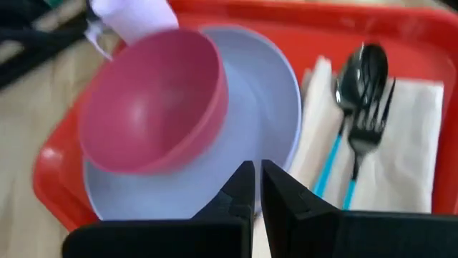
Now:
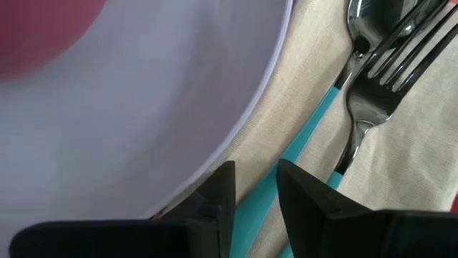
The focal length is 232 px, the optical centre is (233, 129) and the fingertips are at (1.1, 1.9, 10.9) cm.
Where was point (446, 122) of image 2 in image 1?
[414, 140]
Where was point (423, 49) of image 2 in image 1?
[380, 108]
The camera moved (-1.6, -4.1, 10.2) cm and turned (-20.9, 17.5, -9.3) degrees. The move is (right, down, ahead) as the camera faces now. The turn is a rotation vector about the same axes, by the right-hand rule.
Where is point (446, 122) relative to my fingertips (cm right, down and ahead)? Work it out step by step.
Match in image 1: (414, 140)
Lens distortion: small
With the camera's turn undone = (414, 140) rotated by (20.9, -17.5, 9.3) degrees = (326, 79)
Disparity in x = 326 - 446 = -120 px
Pixels from centre = 326 - 233 = 93 px
Depth = (focal length * move right - pixels from centre * move ahead) / disparity = (232 * (-1.6) - 93 * 10.2) / (-120) = (-371.2 - 948.6) / (-120) = -1319.8 / (-120) = 11.0 cm
Right of the camera = (x - centre x) * depth / focal length = (446 - 233) * 11.0 / 232 = 10.1 cm
Down from the camera = (y - centre y) * depth / focal length = (122 - 129) * 11.0 / 232 = -0.3 cm
Offset = (right, down, depth) - fingertips = (10.1, -0.3, 11.0) - (1.1, 1.9, 10.9) = (9.0, -2.2, 0.1) cm
If I closed now, would that point be between the fingertips? no
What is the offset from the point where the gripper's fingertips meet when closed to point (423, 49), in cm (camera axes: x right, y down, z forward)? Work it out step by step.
Match in image 1: (380, 108)
Lens distortion: small
With the camera's turn undone = (380, 108) rotated by (20.9, -17.5, 9.3) degrees = (310, 43)
Disparity in x = 310 - 423 = -113 px
Pixels from centre = 310 - 233 = 77 px
Depth = (focal length * move right - pixels from centre * move ahead) / disparity = (232 * (-1.6) - 77 * 10.2) / (-113) = (-371.2 - 785.4) / (-113) = -1156.6 / (-113) = 10.2 cm
Right of the camera = (x - centre x) * depth / focal length = (423 - 233) * 10.2 / 232 = 8.4 cm
Down from the camera = (y - centre y) * depth / focal length = (49 - 129) * 10.2 / 232 = -3.5 cm
Offset = (right, down, depth) - fingertips = (8.4, -3.5, 10.2) - (1.1, 1.9, 10.9) = (7.3, -5.4, -0.7) cm
If I closed now, would that point be between the fingertips? no
